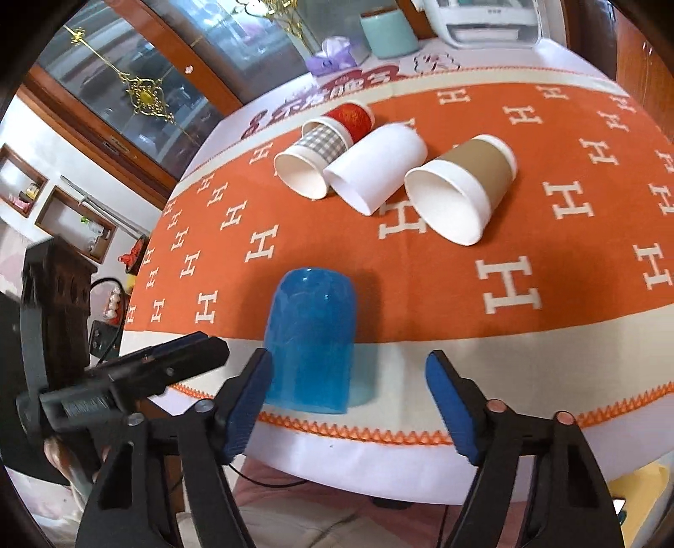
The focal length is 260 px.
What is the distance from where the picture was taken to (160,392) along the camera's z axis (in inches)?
3.97

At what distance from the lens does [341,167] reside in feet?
0.691

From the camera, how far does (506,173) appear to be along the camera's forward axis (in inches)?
6.40

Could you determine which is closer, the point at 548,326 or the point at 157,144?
the point at 548,326

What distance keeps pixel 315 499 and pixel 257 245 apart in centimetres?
32.4

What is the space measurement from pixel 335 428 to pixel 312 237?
188mm

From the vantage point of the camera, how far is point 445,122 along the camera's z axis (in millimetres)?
259

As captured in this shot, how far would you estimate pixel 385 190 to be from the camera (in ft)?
0.714

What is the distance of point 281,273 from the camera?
0.884 feet

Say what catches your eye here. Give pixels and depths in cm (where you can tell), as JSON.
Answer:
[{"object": "orange H-patterned tablecloth", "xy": [547, 261], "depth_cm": 16.1}, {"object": "tissue box", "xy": [332, 60]}, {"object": "teal canister", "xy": [389, 31]}]

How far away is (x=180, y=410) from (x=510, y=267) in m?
0.405

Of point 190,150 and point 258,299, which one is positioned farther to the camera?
point 190,150

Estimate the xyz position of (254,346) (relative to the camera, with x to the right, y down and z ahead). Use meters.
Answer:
(-0.096, 0.058, 0.250)

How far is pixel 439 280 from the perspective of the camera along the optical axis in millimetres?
196

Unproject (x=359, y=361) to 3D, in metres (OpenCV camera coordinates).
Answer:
(0.009, 0.056, 0.201)

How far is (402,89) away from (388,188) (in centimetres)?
26.7

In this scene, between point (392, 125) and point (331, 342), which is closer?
point (331, 342)

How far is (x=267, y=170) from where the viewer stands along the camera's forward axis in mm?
371
